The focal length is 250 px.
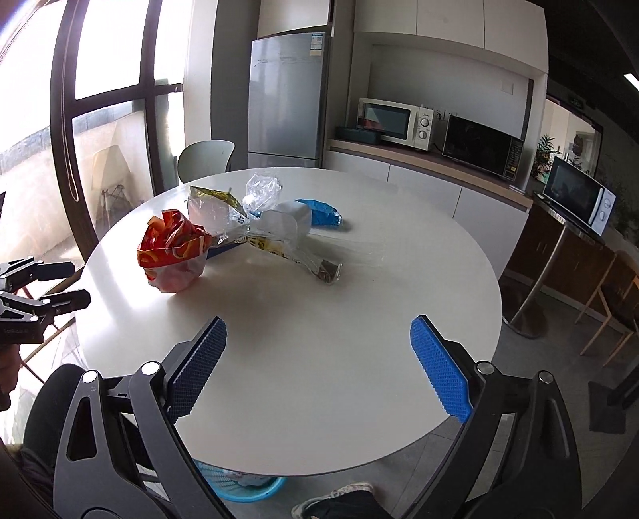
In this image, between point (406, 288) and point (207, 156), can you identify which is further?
point (207, 156)

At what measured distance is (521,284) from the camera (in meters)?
1.439

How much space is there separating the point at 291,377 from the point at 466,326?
0.709 feet

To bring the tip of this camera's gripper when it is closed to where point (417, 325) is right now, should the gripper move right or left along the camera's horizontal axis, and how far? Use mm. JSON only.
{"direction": "right", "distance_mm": 45}

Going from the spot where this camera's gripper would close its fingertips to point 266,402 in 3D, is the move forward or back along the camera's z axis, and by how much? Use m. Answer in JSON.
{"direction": "forward", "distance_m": 0.048}

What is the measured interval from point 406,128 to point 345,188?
2.756 ft

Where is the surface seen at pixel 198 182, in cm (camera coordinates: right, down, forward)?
(-34.3, -20.1, 62.8)

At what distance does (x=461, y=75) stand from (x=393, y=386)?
1.792 m

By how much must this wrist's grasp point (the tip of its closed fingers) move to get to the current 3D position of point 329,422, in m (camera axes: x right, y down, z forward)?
(0.008, 0.102, 0.037)

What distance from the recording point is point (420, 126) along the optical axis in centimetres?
111.4

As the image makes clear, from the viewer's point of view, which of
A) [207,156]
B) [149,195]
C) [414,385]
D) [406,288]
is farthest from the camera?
[149,195]

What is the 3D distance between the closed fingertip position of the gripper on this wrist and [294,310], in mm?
148

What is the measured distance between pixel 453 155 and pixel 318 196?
96.5 centimetres

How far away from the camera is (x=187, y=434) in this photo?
137 mm

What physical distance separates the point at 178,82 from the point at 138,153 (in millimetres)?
640

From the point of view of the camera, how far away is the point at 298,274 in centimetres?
32.5

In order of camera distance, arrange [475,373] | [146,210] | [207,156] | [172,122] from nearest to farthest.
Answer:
1. [475,373]
2. [146,210]
3. [207,156]
4. [172,122]

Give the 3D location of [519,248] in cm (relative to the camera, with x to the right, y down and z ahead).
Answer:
(150.3, -2.5, 139.1)

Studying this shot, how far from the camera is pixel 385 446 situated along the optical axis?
0.482 feet

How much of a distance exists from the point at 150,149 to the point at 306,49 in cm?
127.2

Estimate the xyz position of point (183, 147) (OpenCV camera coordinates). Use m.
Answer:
(-1.051, -0.812, 1.588)

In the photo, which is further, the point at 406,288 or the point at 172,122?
the point at 172,122

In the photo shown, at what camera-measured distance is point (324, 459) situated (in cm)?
13.8

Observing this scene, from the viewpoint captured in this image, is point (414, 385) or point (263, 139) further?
point (263, 139)

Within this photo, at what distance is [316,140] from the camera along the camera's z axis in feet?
4.085

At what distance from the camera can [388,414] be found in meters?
0.172

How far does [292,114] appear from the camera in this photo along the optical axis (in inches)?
48.02
